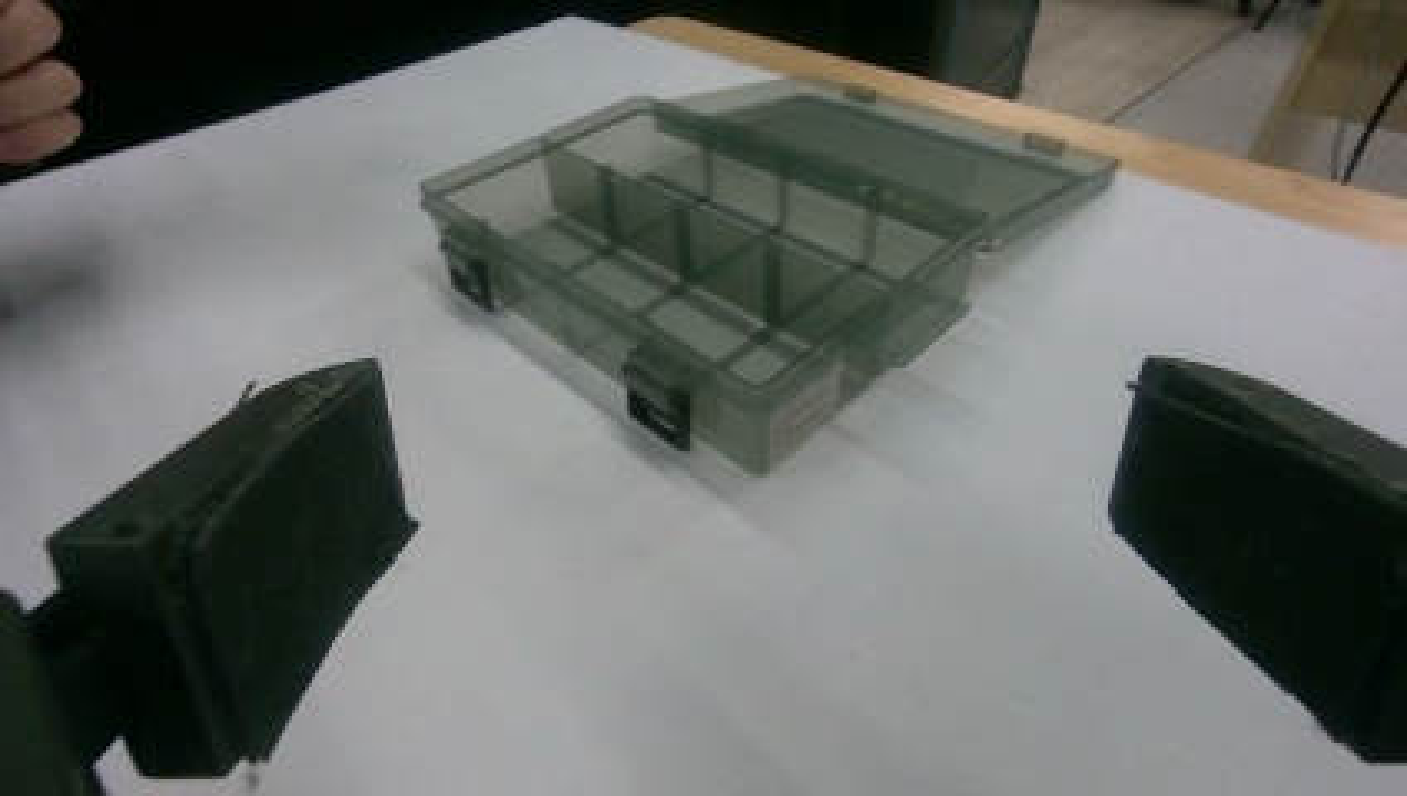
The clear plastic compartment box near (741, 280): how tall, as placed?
41 millimeters
